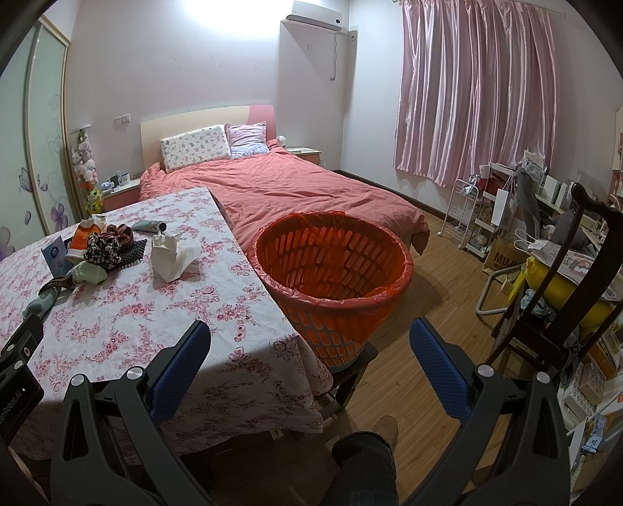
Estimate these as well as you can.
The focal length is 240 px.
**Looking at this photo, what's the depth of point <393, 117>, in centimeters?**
Seen from the camera, point <393, 117> lies at a depth of 231.5 cm.

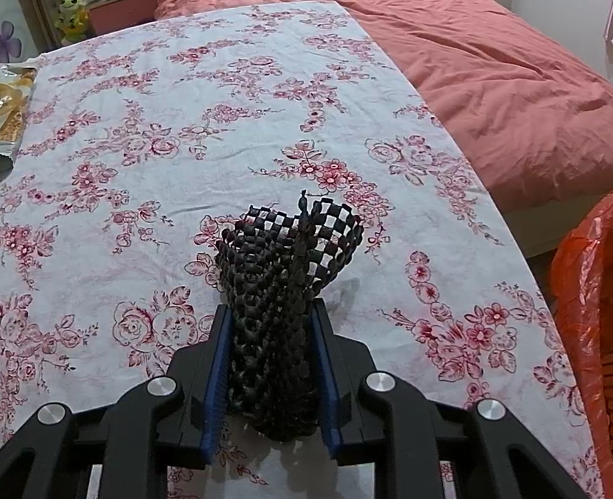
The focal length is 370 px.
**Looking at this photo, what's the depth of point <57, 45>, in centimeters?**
Seen from the camera, point <57, 45> lies at a depth of 156.0 cm.

